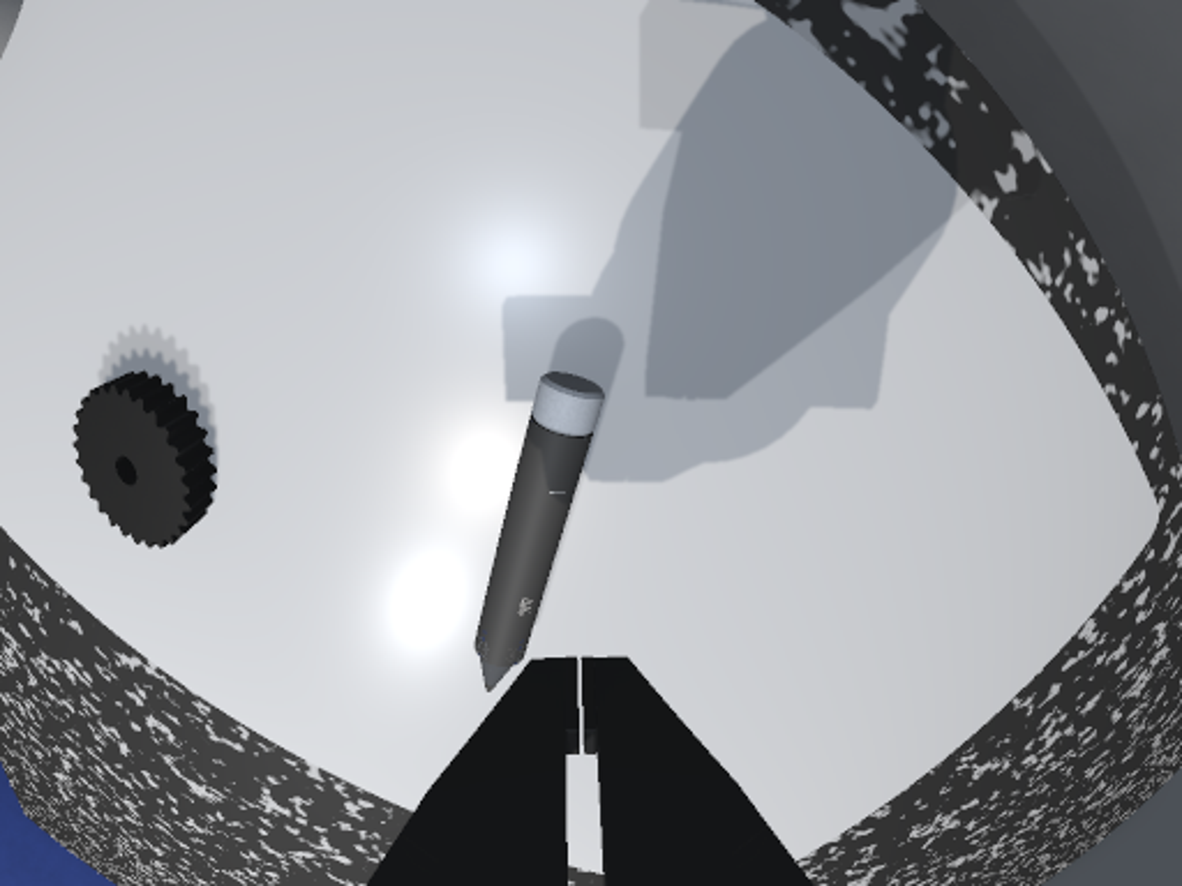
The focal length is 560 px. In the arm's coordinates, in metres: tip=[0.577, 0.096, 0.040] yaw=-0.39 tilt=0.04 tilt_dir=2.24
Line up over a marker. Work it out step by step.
Marker: at (536, 517)
Going straight down, the gripper lands at: (583, 541)
Offset right in the picture ≈ -0.011 m
Offset up in the picture ≈ 0.017 m
Picture right, in the arm's axes = (cos(yaw), sin(yaw)) = (cos(-0.39), sin(-0.39)) = (0.925, -0.380)
Picture up, in the arm's axes = (-sin(yaw), cos(yaw)) = (0.380, 0.925)
Move = offset right × picture right + offset up × picture up = -0.011 × (0.925, -0.380) + 0.017 × (0.380, 0.925) = (-0.004, 0.020) m
New position = tip + move = (0.577, 0.096) + (-0.004, 0.020) = (0.573, 0.116) m
Distance to move = √((-0.004)² + 0.020²) = 0.02040 m
Lined up before the move (within 0.02 m)? 0.02040 ≥ 0.02, so no
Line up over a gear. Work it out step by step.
Gear: at (158, 455)
Going straight down, the gripper lands at: (583, 541)
Offset right in the picture ≈ -0.124 m
Offset up in the picture ≈ 0.032 m
Picture right, in the arm's axes = (cos(yaw), sin(yaw)) = (cos(-0.39), sin(-0.39)) = (0.925, -0.380)
Picture up, in the arm's axes = (-sin(yaw), cos(yaw)) = (0.380, 0.925)
Move = offset right × picture right + offset up × picture up = -0.124 × (0.925, -0.380) + 0.032 × (0.380, 0.925) = (-0.103, 0.077) m
New position = tip + move = (0.577, 0.096) + (-0.103, 0.077) = (0.474, 0.173) m
Distance to move = √((-0.103)² + 0.077²) = 0.129 m
Lined up before the move (within 0.02 m)? 0.129 ≥ 0.02, so no
